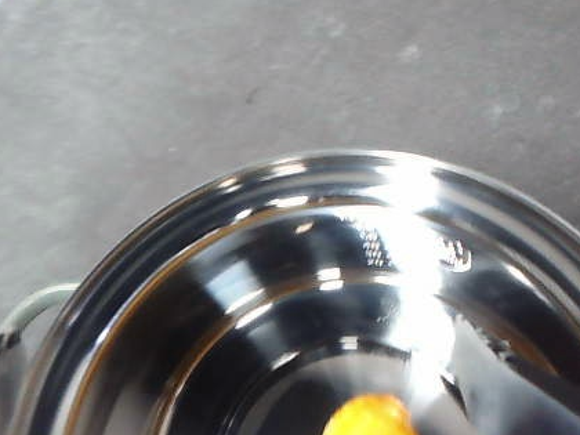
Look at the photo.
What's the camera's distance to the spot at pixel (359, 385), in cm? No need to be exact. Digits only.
31
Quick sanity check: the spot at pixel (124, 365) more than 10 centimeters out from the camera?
yes
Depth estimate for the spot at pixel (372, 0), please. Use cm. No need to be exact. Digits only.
49
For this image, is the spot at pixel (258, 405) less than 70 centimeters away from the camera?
yes
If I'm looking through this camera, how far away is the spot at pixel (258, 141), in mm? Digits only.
451
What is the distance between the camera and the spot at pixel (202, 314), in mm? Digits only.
298
